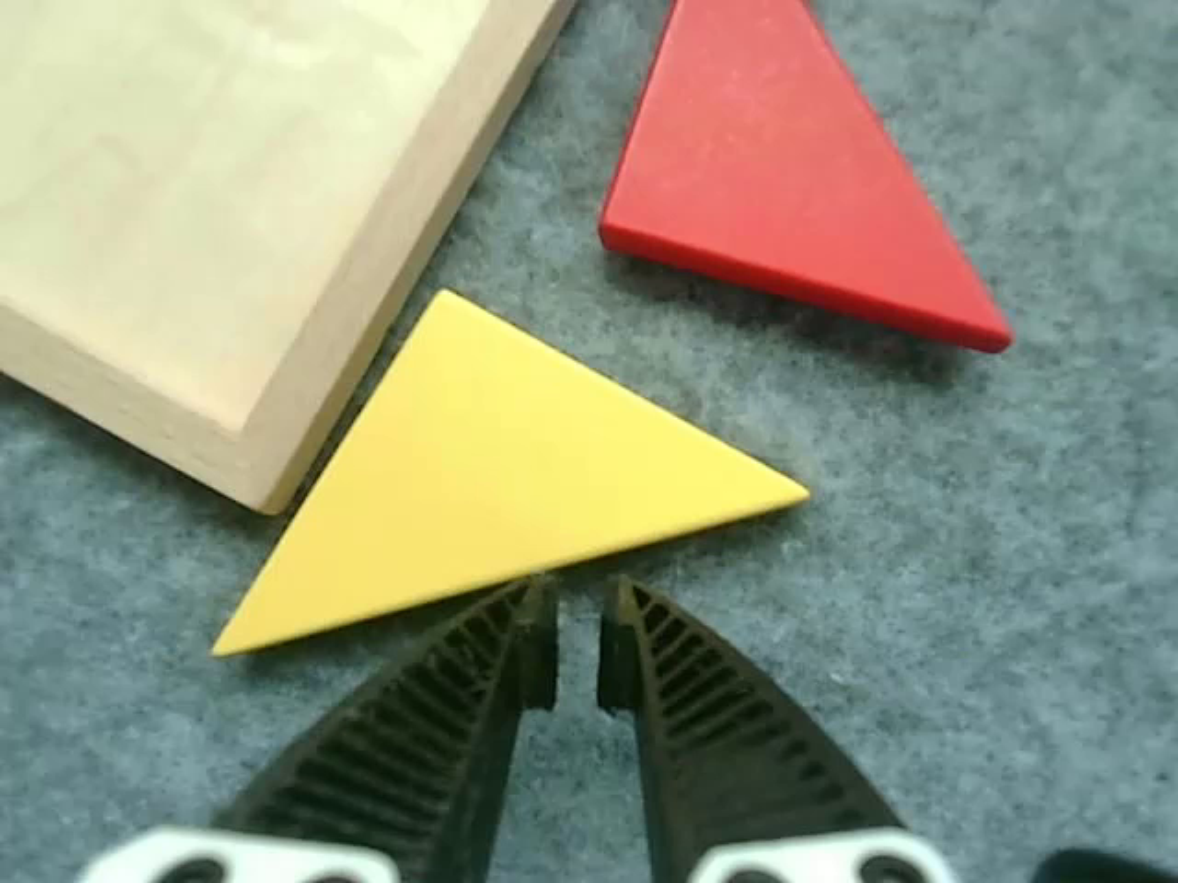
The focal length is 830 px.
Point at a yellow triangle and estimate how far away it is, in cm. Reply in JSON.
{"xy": [507, 479], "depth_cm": 12.9}
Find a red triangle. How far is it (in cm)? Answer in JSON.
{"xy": [783, 166], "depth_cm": 13.3}
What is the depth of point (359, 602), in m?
0.126
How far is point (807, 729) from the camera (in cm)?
9.2
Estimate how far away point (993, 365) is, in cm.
13.8
